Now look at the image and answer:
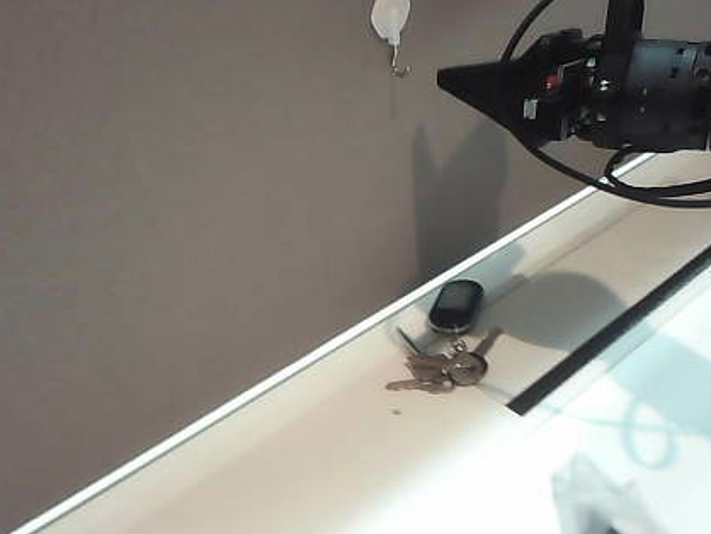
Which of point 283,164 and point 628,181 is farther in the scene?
point 628,181

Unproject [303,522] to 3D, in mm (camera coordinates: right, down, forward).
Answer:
(-31, 150, 462)

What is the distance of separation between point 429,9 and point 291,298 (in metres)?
0.21

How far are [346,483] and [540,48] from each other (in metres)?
0.28

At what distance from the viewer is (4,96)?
1.054ft

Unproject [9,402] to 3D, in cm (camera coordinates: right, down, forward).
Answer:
(-17.4, 6.8, 39.2)

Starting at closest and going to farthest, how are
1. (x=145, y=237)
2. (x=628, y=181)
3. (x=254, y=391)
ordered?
(x=145, y=237) < (x=254, y=391) < (x=628, y=181)

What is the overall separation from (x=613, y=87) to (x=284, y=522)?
305mm

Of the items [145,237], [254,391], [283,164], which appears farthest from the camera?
[254,391]

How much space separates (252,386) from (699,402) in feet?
1.00

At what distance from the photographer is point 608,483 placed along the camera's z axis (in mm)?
482

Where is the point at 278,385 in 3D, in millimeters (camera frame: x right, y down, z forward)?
(-55, 84, 554)

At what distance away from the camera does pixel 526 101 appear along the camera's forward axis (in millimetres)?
413

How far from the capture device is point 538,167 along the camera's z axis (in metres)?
0.66

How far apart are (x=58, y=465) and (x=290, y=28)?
0.894 ft

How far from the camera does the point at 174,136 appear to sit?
391 millimetres

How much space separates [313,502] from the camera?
47.3cm

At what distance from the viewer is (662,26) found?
696 millimetres

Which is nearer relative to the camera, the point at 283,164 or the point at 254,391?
the point at 283,164

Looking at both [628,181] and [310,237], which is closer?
[310,237]

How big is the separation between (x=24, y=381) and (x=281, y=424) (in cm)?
18.3

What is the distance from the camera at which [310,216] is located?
0.49 m

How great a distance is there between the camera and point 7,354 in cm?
37.9
